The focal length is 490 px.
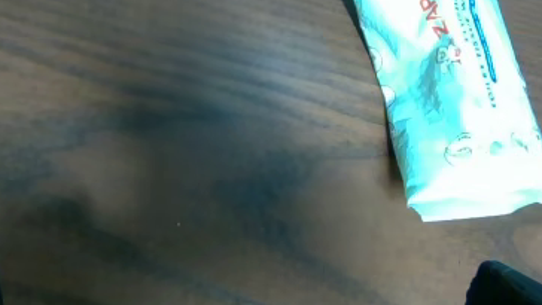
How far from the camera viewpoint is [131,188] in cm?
17.8

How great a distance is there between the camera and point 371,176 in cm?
21.0

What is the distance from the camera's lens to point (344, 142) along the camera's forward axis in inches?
8.29

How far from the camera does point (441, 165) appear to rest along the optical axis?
0.19 m

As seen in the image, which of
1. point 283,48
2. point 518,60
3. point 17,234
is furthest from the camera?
point 518,60

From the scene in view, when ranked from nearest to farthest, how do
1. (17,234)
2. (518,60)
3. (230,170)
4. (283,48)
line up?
(17,234), (230,170), (283,48), (518,60)

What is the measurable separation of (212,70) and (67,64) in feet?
0.19

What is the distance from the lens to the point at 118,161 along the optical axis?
17.9 centimetres

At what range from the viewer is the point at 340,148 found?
0.687 ft

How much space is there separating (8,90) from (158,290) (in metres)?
0.09

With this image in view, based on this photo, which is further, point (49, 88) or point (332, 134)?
point (332, 134)

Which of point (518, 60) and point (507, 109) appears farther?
point (518, 60)

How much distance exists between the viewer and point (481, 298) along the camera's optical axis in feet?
0.32

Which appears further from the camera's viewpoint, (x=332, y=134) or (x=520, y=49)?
(x=520, y=49)

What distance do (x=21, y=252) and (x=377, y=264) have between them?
13.4 cm

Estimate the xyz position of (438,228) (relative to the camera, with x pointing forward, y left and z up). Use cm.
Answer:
(21.5, -7.0, -3.2)

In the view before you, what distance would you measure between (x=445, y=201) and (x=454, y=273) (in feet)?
0.13

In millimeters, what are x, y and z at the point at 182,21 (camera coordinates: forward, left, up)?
(201, 38, 56)

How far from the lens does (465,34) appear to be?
0.645 ft

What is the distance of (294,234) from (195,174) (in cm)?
4.5

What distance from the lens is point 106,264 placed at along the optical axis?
0.17m

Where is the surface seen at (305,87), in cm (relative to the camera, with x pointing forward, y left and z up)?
(21.1, -1.5, 2.9)

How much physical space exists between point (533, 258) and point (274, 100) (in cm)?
13.4
